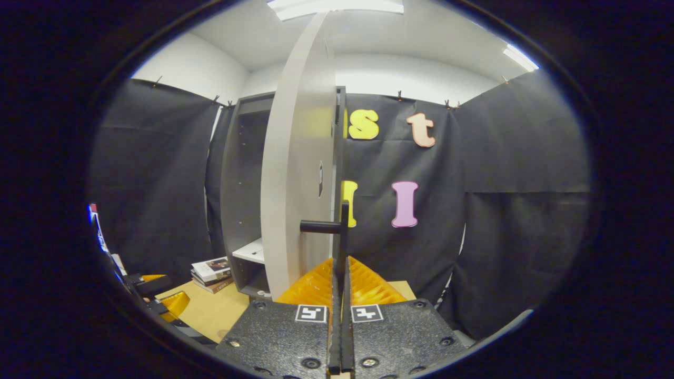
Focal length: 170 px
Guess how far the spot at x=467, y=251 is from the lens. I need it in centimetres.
Roughly 77.3 centimetres.

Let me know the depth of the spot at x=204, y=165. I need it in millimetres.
The depth is 872 millimetres.

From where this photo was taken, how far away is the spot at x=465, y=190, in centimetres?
About 83.4 centimetres.

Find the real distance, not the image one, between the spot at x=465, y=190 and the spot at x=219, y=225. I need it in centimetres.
Straight line: 164.2 centimetres.

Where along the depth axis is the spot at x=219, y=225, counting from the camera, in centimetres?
The spot at x=219, y=225 sits about 94.2 centimetres away.

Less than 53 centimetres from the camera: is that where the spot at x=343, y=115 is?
Yes.

